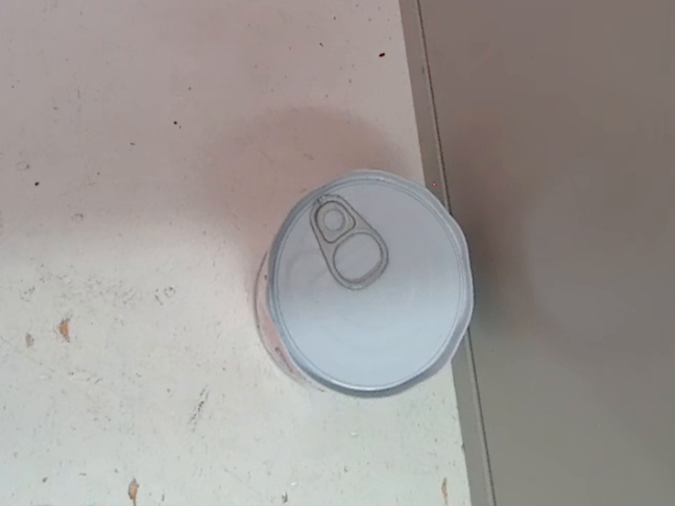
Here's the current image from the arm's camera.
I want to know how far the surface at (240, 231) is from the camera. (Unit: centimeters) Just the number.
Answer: 30.6
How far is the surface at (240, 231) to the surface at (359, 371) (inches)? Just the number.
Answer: 3.6
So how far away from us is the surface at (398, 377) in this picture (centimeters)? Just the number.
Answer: 24.6
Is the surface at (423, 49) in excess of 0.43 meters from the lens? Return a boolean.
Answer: False
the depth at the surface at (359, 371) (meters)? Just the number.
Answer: 0.245
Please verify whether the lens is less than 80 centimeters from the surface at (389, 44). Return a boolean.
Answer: True
